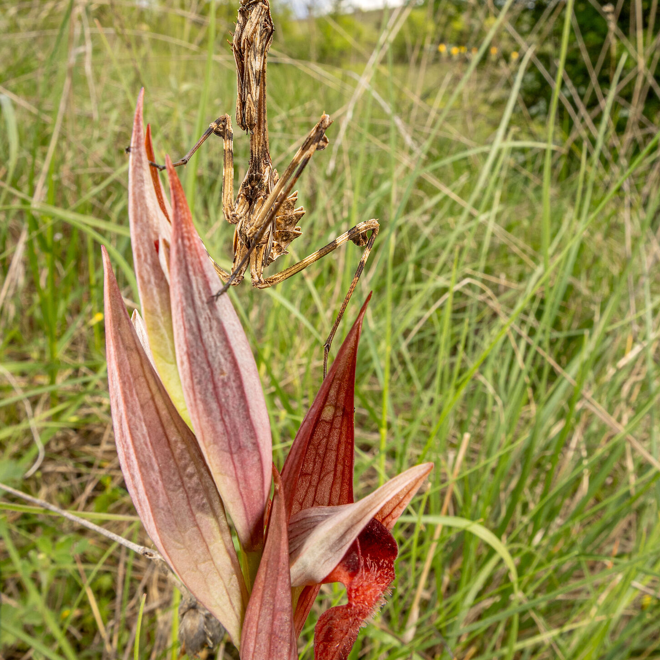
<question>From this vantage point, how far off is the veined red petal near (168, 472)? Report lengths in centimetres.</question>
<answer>Roughly 7.7 cm from the viewpoint.</answer>
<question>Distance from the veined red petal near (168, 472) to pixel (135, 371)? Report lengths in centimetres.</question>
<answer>1.2 cm or so.</answer>
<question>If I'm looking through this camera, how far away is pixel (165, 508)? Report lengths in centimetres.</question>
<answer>7.7 cm, roughly.</answer>
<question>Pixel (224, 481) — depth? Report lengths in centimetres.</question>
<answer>7.7 cm.</answer>
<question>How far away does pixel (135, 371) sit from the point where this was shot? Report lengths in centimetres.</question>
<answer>Its depth is about 7.5 cm.</answer>
